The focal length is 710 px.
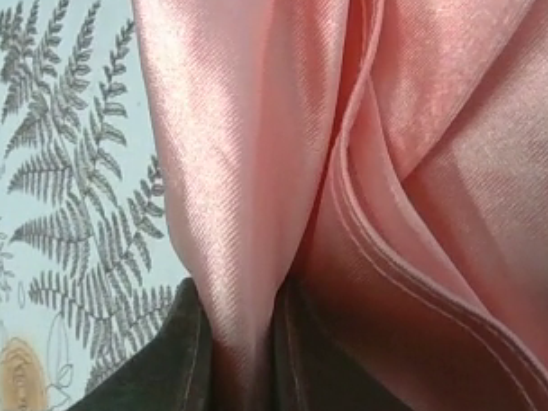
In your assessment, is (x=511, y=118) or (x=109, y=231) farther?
(x=109, y=231)

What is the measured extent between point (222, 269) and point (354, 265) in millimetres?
25

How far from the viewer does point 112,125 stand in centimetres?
20.3

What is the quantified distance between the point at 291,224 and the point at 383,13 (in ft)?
0.133

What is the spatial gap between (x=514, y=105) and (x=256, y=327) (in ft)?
0.180

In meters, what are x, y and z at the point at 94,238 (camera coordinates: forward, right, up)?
(0.212, -0.054, -0.010)

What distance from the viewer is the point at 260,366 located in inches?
4.12

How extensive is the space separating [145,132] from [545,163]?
0.112 m

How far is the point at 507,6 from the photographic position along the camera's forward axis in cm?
11.4

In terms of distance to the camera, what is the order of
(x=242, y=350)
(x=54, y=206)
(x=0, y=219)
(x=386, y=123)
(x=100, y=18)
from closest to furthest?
(x=242, y=350) → (x=386, y=123) → (x=100, y=18) → (x=54, y=206) → (x=0, y=219)

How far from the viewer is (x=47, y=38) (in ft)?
0.748

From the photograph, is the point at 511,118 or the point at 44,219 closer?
the point at 511,118

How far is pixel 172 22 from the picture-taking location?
0.375 feet

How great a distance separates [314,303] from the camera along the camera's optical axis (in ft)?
0.415

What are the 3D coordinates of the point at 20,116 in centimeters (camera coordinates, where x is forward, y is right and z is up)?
(24.3, -8.8, 3.1)

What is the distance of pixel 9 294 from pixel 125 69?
105 millimetres

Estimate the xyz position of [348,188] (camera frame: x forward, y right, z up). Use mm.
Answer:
(120, 13, 3)

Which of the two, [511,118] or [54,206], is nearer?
[511,118]

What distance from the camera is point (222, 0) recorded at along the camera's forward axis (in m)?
0.114

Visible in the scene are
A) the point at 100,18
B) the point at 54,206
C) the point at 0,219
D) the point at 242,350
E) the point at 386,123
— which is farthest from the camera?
the point at 0,219

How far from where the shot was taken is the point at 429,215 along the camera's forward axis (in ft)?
0.410

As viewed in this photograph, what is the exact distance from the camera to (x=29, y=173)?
239 millimetres

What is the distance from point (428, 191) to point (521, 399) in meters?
0.037
